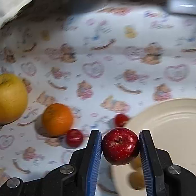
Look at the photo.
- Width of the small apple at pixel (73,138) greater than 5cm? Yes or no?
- No
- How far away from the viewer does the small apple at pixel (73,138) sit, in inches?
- Looks like 9.1in.
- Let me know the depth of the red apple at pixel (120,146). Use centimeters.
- Close to 11.0cm.
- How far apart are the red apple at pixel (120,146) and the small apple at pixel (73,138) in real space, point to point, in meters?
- ~0.141m
